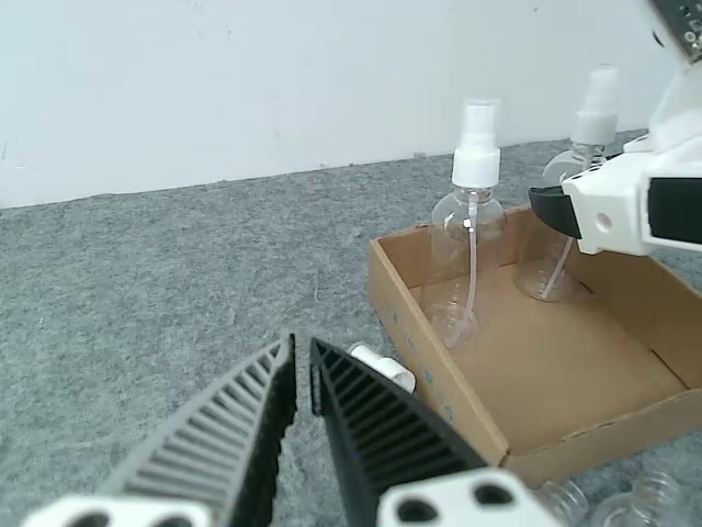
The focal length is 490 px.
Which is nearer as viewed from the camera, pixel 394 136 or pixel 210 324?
pixel 210 324

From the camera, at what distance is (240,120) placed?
1.812 ft

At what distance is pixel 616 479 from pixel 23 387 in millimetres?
397

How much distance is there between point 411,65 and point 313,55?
112mm

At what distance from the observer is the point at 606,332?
0.362 meters

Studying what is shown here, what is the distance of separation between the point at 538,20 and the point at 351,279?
36.4 cm

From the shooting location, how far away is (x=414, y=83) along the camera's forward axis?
567mm

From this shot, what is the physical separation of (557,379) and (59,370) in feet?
1.181

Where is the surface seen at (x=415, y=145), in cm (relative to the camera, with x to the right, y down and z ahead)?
(8.2, -15.2, 61.5)

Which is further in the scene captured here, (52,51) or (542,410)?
(52,51)

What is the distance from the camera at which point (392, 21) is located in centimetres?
51.9

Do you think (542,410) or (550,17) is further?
(550,17)

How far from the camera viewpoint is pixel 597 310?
378mm

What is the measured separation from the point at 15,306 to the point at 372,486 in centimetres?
44.4

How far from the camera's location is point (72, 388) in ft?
1.192

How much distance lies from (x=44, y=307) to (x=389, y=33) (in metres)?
0.425

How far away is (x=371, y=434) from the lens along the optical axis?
9.8cm

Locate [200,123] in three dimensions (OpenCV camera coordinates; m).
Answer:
(-0.164, -0.158, 0.545)

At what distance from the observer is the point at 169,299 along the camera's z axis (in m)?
0.420

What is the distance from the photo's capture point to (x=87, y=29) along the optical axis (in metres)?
0.462

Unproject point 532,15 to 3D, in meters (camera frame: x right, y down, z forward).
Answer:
(0.200, -0.274, 0.542)
